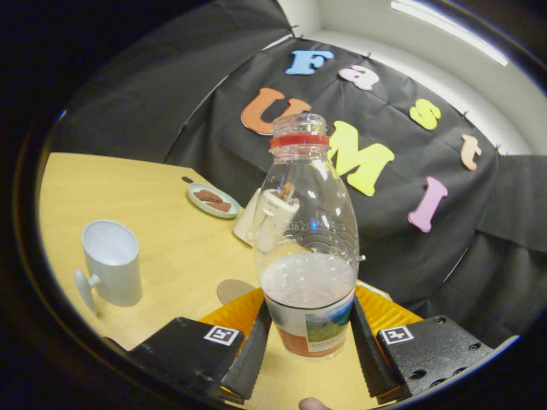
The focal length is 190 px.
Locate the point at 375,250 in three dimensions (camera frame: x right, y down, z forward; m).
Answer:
(0.445, 0.232, 0.717)

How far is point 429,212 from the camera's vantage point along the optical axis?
65.4cm

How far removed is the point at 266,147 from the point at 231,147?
180 mm

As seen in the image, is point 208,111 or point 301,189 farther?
point 208,111

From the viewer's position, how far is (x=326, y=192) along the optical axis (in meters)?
0.090

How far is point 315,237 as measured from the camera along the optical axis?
0.284 ft

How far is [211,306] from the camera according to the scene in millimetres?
232

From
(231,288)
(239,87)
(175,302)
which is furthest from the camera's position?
(239,87)

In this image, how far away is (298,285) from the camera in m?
0.089

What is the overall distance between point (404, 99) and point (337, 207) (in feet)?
3.830

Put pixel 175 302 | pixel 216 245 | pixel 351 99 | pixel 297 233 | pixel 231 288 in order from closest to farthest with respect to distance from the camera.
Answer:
1. pixel 297 233
2. pixel 175 302
3. pixel 231 288
4. pixel 216 245
5. pixel 351 99

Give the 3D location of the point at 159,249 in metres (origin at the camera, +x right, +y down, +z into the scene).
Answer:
(-0.222, 0.091, 0.296)

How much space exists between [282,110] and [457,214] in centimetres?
111.0

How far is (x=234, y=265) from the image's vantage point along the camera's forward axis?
1.181 ft

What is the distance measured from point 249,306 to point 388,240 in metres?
0.801

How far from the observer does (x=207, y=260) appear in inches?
13.28

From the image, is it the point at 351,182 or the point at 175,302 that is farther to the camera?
the point at 351,182

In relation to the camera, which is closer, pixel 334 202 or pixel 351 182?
pixel 334 202

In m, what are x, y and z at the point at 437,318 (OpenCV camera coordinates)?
(0.079, 0.067, 0.048)

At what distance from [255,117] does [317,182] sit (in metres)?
0.922

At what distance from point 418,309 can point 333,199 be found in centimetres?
114.2

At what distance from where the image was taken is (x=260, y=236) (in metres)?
0.099

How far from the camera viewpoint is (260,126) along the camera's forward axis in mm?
847
